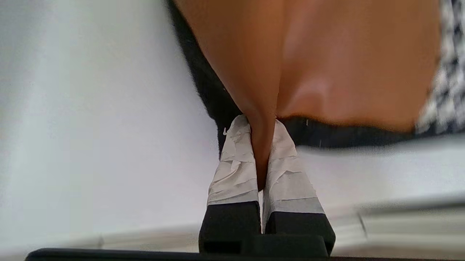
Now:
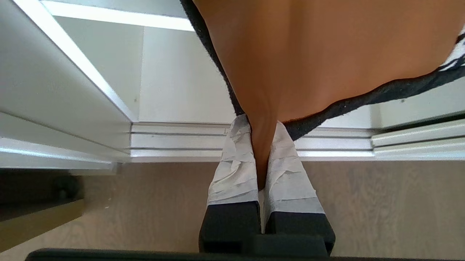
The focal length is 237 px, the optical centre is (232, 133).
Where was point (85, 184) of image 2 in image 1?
out of view
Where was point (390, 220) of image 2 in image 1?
out of view
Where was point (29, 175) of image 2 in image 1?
out of view
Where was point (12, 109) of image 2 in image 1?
out of view
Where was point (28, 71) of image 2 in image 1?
out of view
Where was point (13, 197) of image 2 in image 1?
out of view
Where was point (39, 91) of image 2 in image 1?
out of view
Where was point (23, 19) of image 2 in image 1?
out of view
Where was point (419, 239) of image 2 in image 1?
out of view
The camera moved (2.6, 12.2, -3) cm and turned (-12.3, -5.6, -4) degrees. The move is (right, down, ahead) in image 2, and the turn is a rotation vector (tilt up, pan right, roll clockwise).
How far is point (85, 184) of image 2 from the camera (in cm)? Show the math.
Same point in image 1: out of view, so can't triangulate
Estimated depth ≈ 65.2 cm
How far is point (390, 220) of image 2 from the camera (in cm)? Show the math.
Same point in image 1: out of view, so can't triangulate
Estimated depth ≈ 87.9 cm
